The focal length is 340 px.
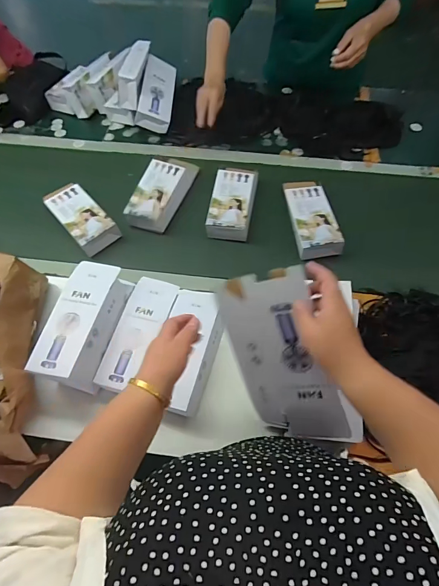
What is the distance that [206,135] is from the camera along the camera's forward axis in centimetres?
101.5

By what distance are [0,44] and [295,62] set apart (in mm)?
965

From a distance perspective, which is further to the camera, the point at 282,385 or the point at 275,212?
the point at 275,212

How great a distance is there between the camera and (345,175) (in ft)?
3.076

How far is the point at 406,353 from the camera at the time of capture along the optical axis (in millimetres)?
656

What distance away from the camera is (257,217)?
92.2 cm

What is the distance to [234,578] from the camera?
0.229 meters

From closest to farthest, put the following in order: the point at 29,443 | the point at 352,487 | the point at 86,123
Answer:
the point at 352,487 → the point at 29,443 → the point at 86,123

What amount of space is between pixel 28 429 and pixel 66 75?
1025mm

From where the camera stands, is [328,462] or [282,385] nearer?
[328,462]

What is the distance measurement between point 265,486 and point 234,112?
3.505 ft

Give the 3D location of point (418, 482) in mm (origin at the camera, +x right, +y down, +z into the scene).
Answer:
(184, 174, 316)

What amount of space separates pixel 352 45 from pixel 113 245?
0.755m

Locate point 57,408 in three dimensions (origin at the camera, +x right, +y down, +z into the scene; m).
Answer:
(-0.332, 0.235, 0.701)

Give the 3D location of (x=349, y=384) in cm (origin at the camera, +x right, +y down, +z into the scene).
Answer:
(15.0, 10.5, 39.6)

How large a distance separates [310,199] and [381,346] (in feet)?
1.250

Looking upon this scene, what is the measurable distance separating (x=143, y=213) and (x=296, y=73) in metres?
0.707

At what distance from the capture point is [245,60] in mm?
2085

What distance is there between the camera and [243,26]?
197.2cm

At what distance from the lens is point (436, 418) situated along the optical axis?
0.362 meters

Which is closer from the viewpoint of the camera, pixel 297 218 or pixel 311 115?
pixel 297 218

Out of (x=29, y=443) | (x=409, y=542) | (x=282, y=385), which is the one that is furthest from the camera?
(x=29, y=443)

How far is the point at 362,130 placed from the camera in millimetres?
1004
